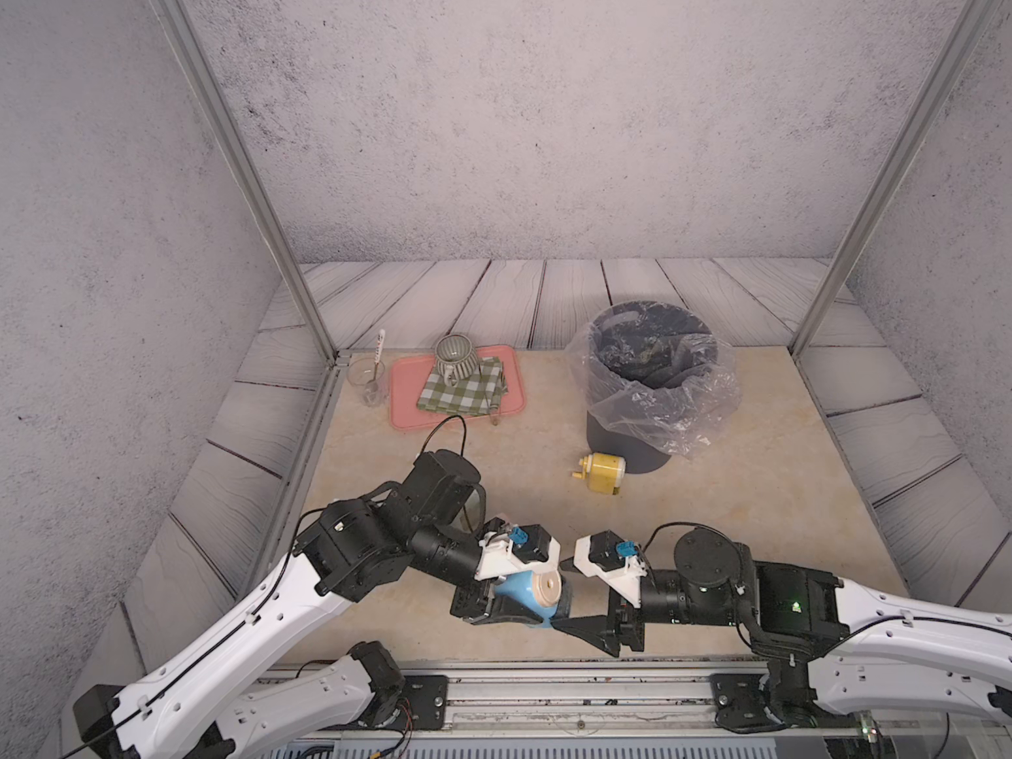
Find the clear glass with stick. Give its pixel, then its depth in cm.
(369, 372), 112.6 cm
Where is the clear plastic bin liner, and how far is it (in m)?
(654, 367), 0.991 m
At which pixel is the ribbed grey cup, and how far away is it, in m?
(457, 361), 1.112 m
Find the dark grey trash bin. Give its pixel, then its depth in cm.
(650, 363), 97.4 cm
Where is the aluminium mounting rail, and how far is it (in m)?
(417, 701), 0.742 m
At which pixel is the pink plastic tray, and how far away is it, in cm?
(409, 373), 118.8 cm
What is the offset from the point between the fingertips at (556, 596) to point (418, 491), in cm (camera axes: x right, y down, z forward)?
-14.1, -14.9, -10.7
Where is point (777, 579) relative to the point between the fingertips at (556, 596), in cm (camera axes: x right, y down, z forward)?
22.3, -5.6, -9.0
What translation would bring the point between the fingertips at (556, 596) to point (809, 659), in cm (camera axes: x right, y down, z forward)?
23.8, 0.9, -12.1
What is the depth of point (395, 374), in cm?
119.2
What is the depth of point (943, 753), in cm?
70.3
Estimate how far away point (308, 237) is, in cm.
103.3
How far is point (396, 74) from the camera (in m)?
0.814
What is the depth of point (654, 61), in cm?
80.1
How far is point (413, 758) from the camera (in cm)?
70.8
